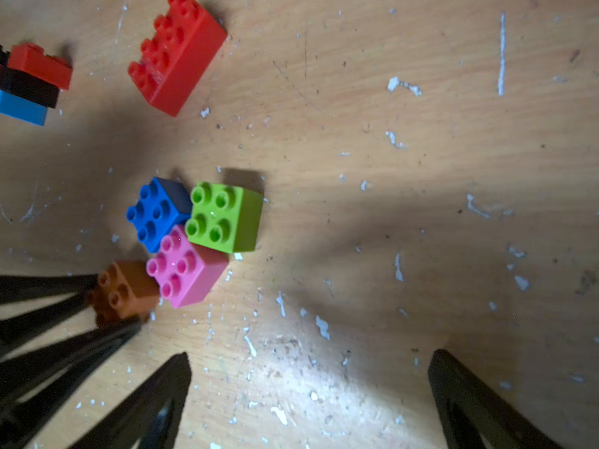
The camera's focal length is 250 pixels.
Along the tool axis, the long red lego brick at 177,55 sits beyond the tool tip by 11.7 cm.
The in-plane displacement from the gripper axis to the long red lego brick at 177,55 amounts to 7.8 cm left and 10.5 cm up.
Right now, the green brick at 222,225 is 7.0 cm from the gripper tips.
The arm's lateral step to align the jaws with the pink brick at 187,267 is 6.0 cm left.
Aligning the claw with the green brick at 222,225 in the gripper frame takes 4.0 cm left and 3.1 cm up.
